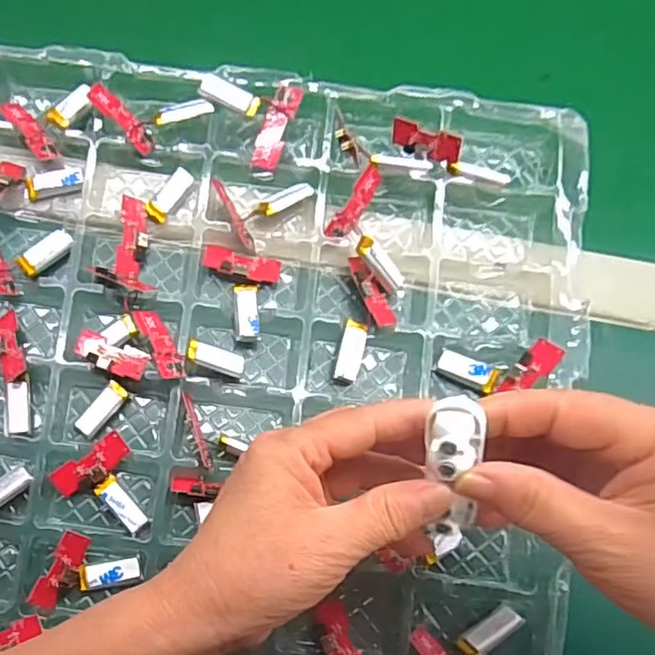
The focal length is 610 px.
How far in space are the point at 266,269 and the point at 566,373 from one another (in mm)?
169

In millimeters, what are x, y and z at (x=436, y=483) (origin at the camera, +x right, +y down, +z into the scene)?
(41, 62, 242)

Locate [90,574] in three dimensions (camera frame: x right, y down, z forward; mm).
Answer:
(-121, 126, 277)

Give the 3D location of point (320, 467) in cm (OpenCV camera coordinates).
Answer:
(-0.3, 5.6, 24.0)

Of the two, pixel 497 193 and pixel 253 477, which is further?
pixel 497 193

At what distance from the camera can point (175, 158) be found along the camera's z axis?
1.205ft

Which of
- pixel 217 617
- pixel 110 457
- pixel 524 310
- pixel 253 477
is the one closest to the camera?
pixel 217 617

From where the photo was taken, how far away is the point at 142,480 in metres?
0.307

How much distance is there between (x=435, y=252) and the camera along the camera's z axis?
1.217 ft

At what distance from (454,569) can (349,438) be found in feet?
0.441

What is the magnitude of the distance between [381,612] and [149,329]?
0.638 feet

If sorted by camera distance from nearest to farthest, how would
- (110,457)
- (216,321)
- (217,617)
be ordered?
(217,617) < (110,457) < (216,321)

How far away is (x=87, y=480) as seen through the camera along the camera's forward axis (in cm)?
29.3

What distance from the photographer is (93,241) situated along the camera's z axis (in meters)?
0.351

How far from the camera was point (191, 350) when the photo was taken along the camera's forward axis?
32.0 centimetres

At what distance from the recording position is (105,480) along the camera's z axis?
297 millimetres

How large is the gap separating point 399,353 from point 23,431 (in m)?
0.215

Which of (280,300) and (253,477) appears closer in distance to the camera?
(253,477)

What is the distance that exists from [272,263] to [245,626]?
0.213m

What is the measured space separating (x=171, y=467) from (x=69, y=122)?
8.27 inches

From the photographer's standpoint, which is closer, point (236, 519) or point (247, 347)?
point (236, 519)

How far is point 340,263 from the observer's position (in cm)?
37.7

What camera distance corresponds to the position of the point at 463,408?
9.48 inches
